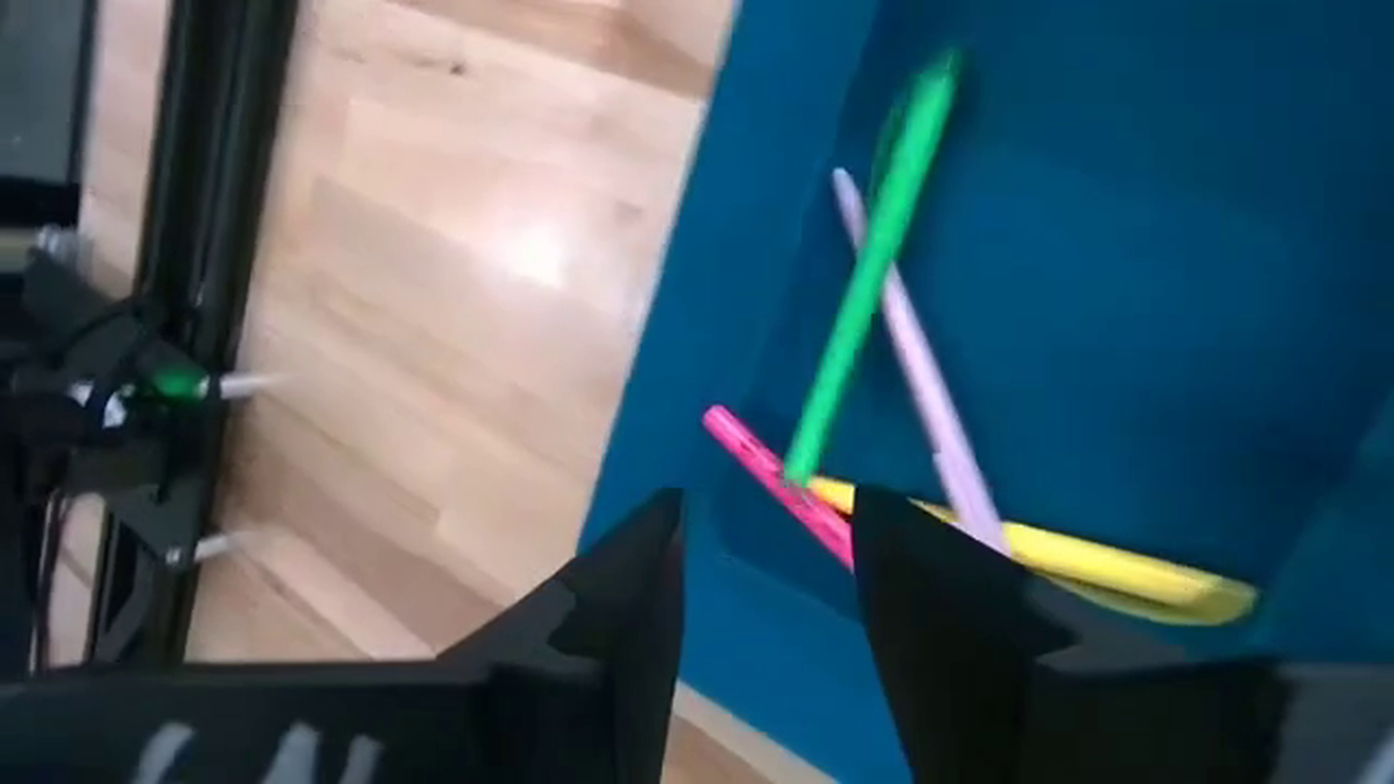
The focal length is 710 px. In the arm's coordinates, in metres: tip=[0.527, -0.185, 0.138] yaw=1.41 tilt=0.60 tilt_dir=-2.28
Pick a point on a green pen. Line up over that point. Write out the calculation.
Green pen: at (937, 83)
Where the gripper would land: (950, 435)
Gap right in the image ≈ -0.005 m
Gap up in the image ≈ 0.106 m
Image right, in the arm's axes = (cos(yaw), sin(yaw)) = (cos(1.41), sin(1.41)) = (0.160, 0.987)
Image up, in the arm's axes = (-sin(yaw), cos(yaw)) = (-0.987, 0.160)
Move = gap right × image right + gap up × image up = -0.005 × (0.160, 0.987) + 0.106 × (-0.987, 0.160) = (-0.105, 0.012) m
Goal = tip + move = (0.527, -0.185) + (-0.105, 0.012) = (0.422, -0.173) m
Length of the move = √((-0.105)² + 0.012²) = 0.106 m
Lined up to begin with (within 0.02 m)? 0.106 ≥ 0.02, so no
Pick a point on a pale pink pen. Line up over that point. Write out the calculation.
Pale pink pen: at (961, 478)
Where the gripper would land: (950, 435)
Gap right in the image ≈ 0.004 m
Gap up in the image ≈ -0.013 m
Image right, in the arm's axes = (cos(yaw), sin(yaw)) = (cos(1.41), sin(1.41)) = (0.160, 0.987)
Image up, in the arm's axes = (-sin(yaw), cos(yaw)) = (-0.987, 0.160)
Move = gap right × image right + gap up × image up = 0.004 × (0.160, 0.987) + (-0.013) × (-0.987, 0.160) = (0.013, 0.002) m
Goal = tip + move = (0.527, -0.185) + (0.013, 0.002) = (0.540, -0.183) m
Length of the move = √(0.013² + 0.002²) = 0.013 m
Lined up to begin with (within 0.02 m)? 0.013 < 0.02, so yes
